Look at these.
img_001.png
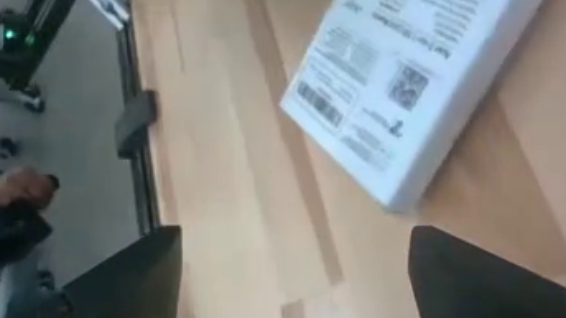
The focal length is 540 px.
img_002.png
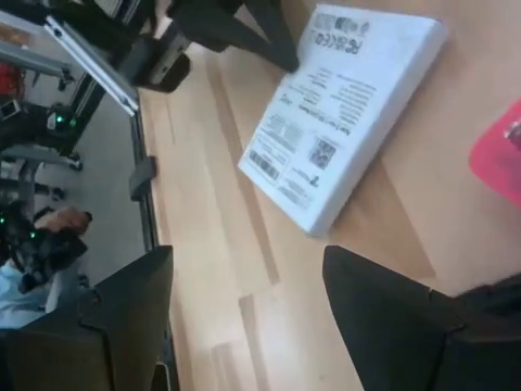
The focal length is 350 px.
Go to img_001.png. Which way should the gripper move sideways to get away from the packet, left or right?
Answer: left
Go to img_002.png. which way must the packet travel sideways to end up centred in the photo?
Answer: left
